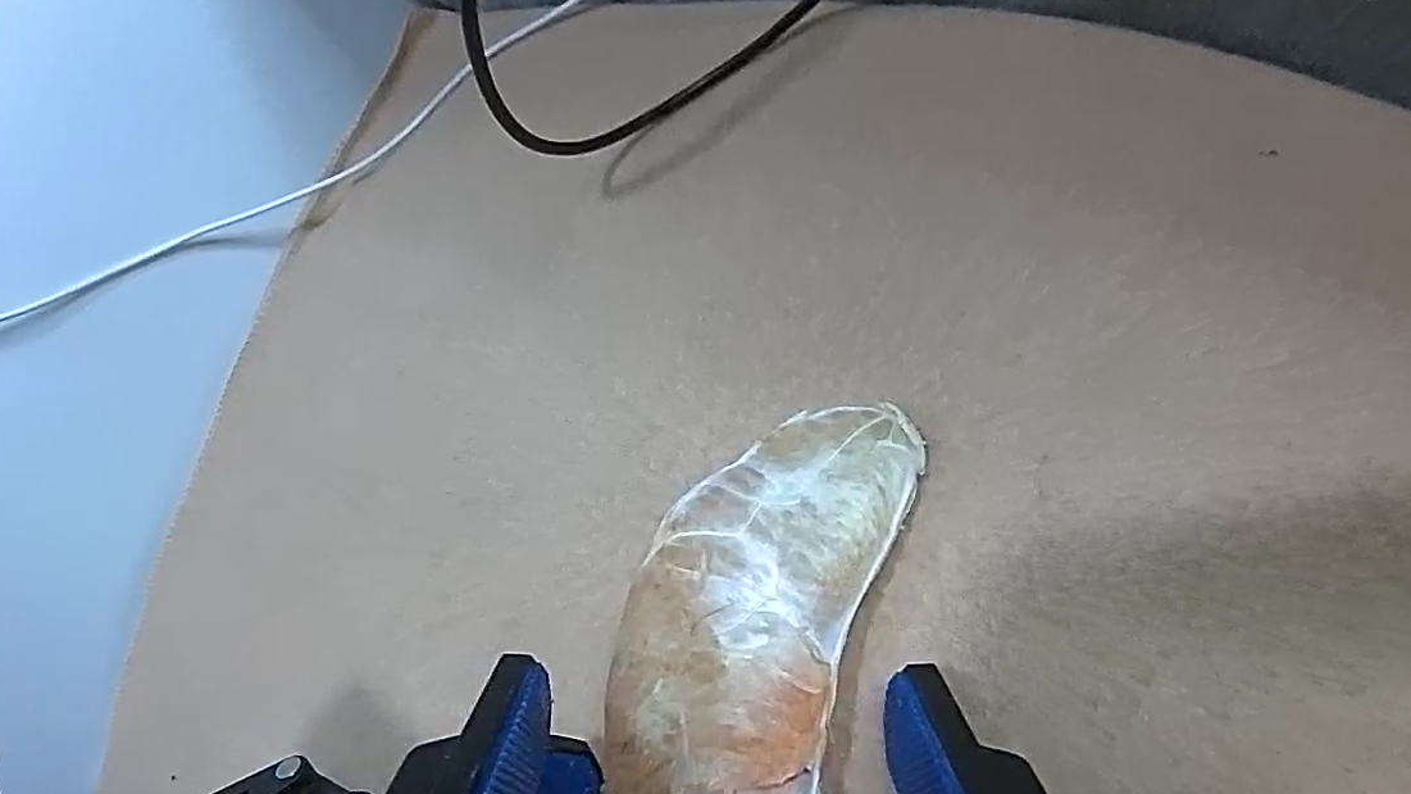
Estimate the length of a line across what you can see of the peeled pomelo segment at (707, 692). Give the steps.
Physical size ≈ 3.5 cm
Endpoints: (610, 676), (829, 714)
Size in pixels = sqrt((829 - 610)^2 + (714 - 676)^2) = 222 px
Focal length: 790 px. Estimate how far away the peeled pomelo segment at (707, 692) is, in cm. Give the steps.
Depth = focal length * physical size / size in pixels = 790 * 3.5 / 222 = 12.5 cm
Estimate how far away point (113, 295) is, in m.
0.240
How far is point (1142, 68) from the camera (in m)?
0.129
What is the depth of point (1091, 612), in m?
0.110
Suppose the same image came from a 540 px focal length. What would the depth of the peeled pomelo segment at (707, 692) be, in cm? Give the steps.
Depth = focal length * physical size / size in pixels = 540 * 3.5 / 222 = 8.5 cm
